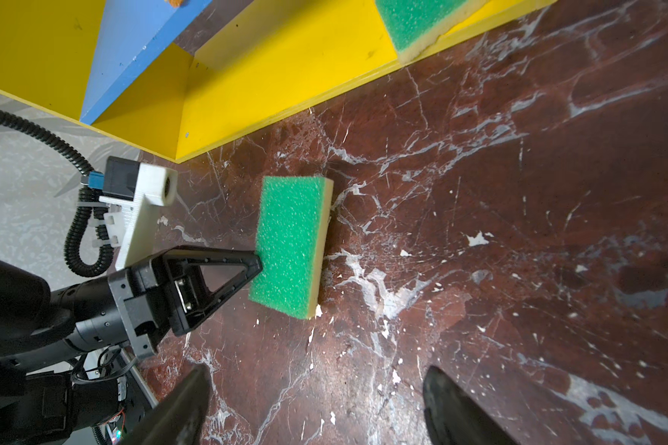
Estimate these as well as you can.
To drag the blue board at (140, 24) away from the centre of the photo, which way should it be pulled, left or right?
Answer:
left
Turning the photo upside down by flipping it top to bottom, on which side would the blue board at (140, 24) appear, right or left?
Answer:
left
